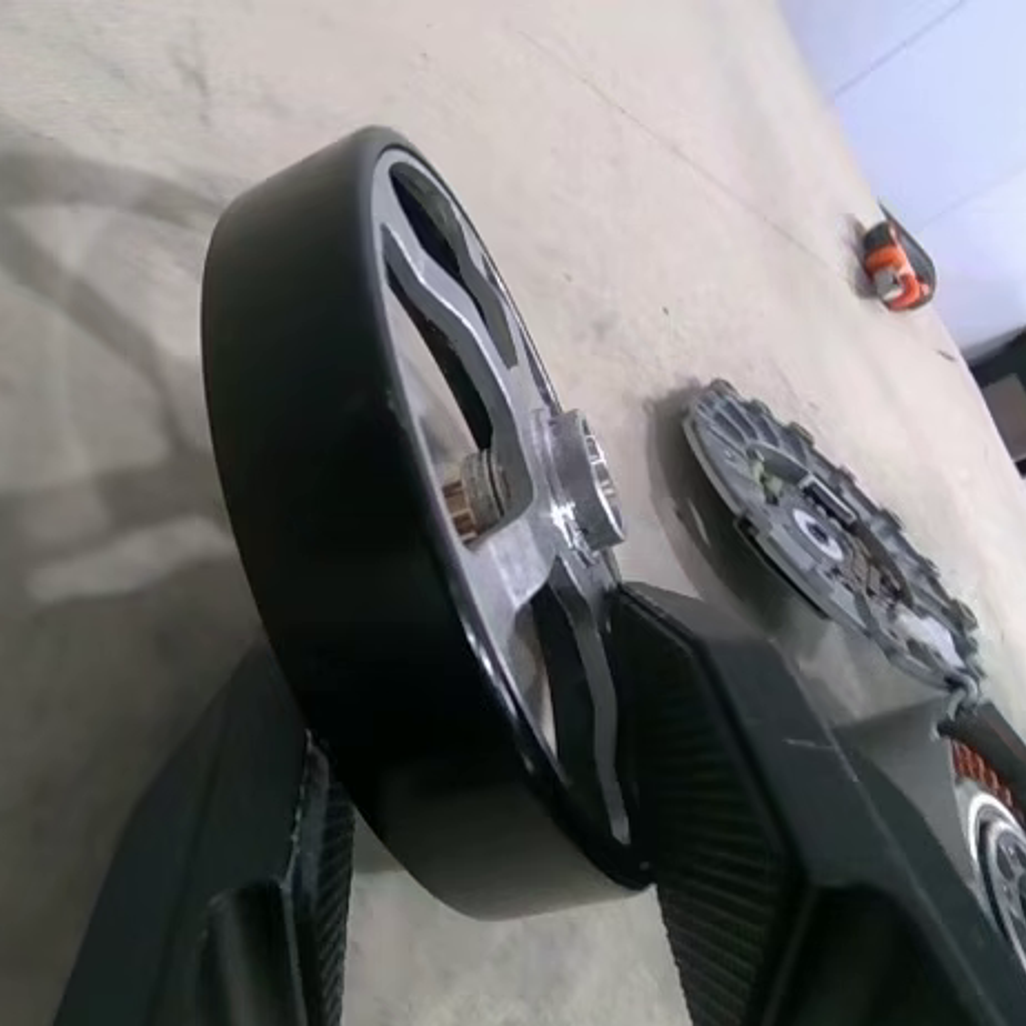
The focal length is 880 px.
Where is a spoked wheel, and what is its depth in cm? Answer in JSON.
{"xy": [425, 516], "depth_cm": 6.4}
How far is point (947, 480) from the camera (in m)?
0.43
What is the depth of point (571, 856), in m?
0.07
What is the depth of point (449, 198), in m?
0.11
